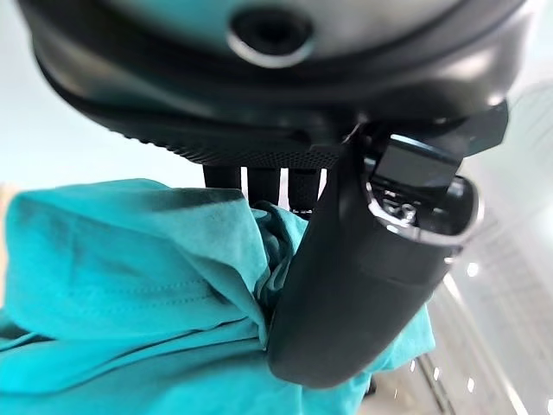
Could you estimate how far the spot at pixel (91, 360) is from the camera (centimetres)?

9.8cm, roughly.

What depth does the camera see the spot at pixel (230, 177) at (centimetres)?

The spot at pixel (230, 177) sits about 11.0cm away.

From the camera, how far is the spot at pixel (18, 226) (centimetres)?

About 9.1cm from the camera.

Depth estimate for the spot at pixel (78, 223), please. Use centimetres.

Looks like 9.4cm.

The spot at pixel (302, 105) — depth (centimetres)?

It's roughly 5.5cm from the lens.

